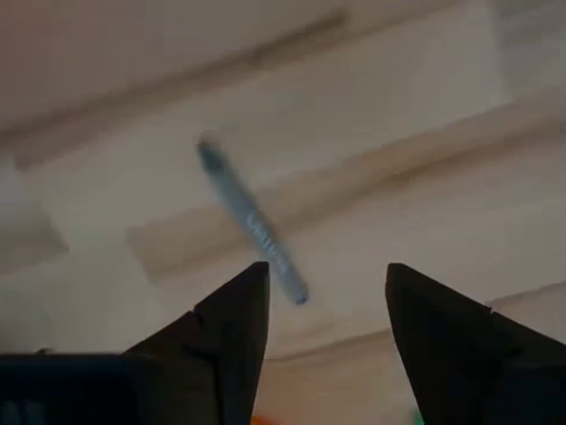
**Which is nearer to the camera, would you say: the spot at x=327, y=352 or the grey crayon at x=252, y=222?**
The grey crayon at x=252, y=222

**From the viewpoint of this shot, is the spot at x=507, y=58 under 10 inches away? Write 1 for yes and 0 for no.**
1

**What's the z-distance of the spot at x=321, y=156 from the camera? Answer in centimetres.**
Approximately 16.2 centimetres

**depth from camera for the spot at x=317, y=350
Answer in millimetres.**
Approximately 203 millimetres

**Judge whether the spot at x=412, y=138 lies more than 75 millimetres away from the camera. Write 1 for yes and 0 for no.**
1

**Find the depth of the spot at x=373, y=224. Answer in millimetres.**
Approximately 173 millimetres

